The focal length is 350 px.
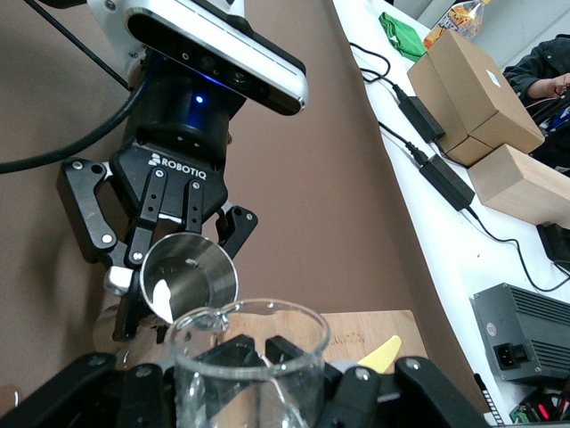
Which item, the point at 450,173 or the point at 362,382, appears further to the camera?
the point at 450,173

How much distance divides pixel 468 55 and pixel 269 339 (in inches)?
32.24

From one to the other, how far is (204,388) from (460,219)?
629mm

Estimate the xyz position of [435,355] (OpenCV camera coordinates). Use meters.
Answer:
(0.178, 0.167, 0.409)

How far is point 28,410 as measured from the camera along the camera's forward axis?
0.09m

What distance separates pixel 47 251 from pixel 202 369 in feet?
0.76

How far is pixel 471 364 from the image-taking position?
43.7 cm

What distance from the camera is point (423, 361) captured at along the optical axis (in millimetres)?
116

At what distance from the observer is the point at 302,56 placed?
0.63 m

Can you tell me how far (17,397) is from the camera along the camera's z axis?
0.708 feet

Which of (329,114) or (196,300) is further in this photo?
(329,114)

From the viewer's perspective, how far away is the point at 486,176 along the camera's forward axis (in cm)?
70.6

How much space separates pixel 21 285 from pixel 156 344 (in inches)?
4.62

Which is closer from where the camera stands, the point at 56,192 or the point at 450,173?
the point at 56,192

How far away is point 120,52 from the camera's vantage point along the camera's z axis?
0.22 metres

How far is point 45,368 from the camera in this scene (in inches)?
9.03

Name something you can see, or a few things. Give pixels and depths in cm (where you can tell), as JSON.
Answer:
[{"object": "jigger", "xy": [189, 279], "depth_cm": 20.7}, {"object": "beaker", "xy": [245, 357]}]

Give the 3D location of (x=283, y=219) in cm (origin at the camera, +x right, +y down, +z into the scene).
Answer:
(-0.4, 0.5, 40.4)
